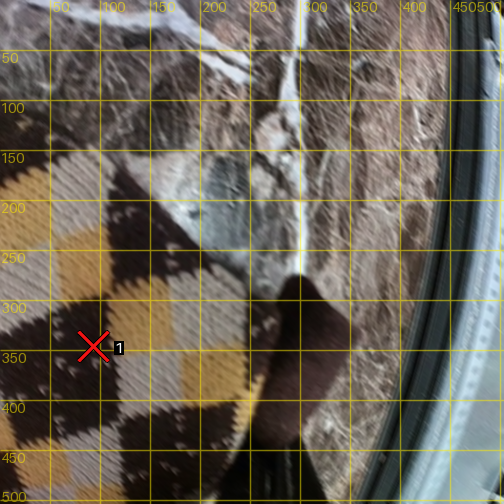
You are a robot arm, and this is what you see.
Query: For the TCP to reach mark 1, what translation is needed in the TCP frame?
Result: Left: 3.2 centimeters; up: 4.9 centimeters; back: 1.7 centimeters
